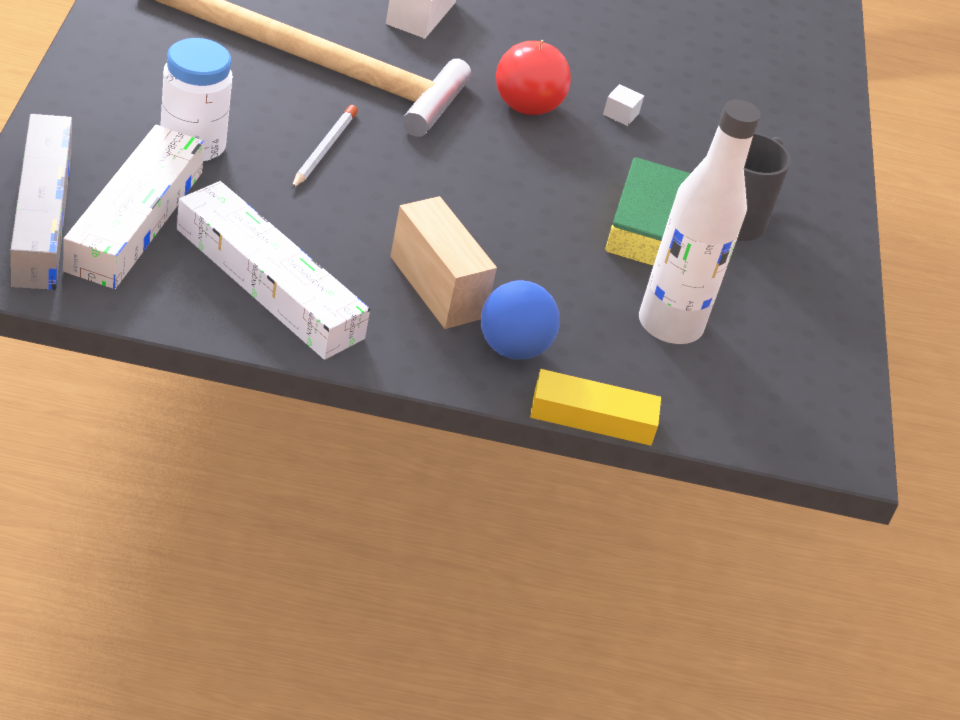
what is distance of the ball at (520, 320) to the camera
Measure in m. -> 1.44 meters
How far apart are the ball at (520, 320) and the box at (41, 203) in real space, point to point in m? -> 0.41 meters
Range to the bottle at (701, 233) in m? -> 1.45 meters
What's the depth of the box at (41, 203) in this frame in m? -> 1.46 meters
